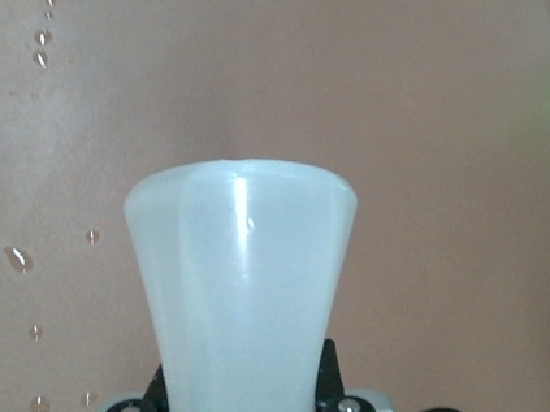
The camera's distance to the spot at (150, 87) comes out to 39 cm.
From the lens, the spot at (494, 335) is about 43 cm away.
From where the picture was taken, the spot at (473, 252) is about 44 cm away.
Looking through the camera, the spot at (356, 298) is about 40 cm away.
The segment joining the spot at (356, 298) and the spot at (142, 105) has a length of 22 cm.
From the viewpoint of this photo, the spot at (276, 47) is 42 cm away.
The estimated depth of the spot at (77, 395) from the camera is 34 cm.
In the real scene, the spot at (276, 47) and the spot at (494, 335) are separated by 31 cm, point to point.
